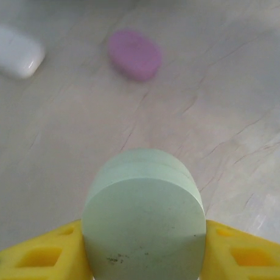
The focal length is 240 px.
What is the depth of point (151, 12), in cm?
29.2
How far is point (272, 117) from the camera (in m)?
0.262
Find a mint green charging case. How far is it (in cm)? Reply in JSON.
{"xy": [143, 223], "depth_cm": 7.1}
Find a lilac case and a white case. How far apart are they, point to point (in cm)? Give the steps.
Lilac case: at (134, 55), depth ~ 24.4 cm
White case: at (11, 51), depth ~ 23.8 cm
Gap across the image ~ 12.4 cm
Depth gap = 24.4 - 23.8 = 0.6 cm
Distance = sqrt(gap across the image**2 + depth gap**2) = sqrt(12.4**2 + 0.6**2) = 12.4 cm
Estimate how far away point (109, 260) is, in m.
0.076
